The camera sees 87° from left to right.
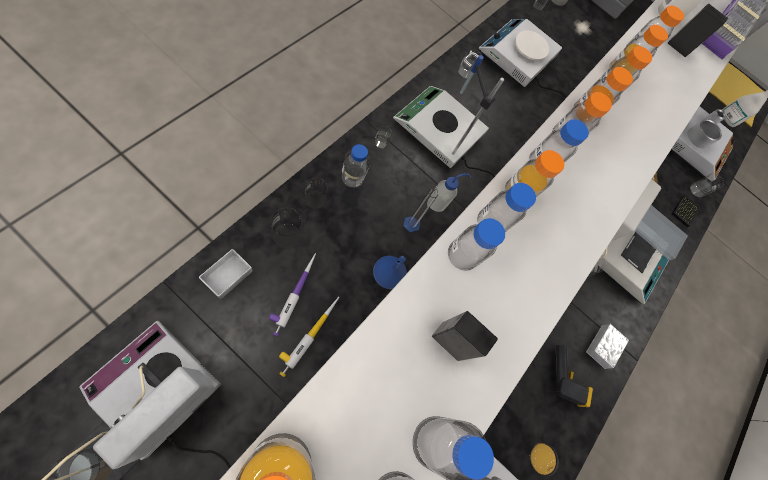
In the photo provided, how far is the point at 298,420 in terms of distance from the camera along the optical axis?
2.234 feet

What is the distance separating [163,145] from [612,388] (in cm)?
242.3

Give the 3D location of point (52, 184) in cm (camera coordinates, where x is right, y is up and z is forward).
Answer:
(-169.1, 28.3, 206.1)

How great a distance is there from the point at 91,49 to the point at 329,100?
139.9 centimetres

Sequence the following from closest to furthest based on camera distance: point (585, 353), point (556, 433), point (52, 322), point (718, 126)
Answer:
1. point (556, 433)
2. point (585, 353)
3. point (718, 126)
4. point (52, 322)

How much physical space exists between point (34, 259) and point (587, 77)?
7.981 ft

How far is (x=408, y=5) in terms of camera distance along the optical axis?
301.6 centimetres

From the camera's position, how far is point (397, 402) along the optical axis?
2.371 ft

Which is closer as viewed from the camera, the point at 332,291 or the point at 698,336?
the point at 332,291

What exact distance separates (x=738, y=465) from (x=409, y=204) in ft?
7.684

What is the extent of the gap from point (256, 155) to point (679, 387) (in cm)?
283.2

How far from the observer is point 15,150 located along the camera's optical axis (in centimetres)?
208.2

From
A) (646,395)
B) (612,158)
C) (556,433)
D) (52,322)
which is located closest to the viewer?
(612,158)

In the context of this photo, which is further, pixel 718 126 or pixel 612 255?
pixel 718 126

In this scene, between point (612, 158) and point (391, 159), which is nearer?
point (612, 158)

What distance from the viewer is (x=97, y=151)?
216.6 centimetres

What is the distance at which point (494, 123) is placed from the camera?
1.681m

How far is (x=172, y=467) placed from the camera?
41.65 inches

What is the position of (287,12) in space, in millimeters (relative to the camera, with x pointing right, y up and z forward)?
(-659, 1553, 2759)

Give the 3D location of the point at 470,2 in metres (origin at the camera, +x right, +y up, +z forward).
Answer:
(0.677, 1.860, 3.165)

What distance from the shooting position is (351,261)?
1.350m

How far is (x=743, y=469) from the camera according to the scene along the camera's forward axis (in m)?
2.120

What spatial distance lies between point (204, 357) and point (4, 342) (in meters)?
1.328
